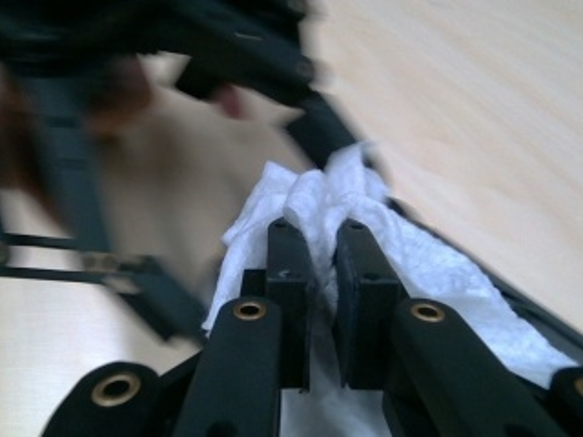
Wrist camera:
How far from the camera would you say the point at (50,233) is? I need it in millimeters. 158 millimetres
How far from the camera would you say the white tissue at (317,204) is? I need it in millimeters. 94 millimetres
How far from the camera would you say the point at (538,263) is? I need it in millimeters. 159 millimetres
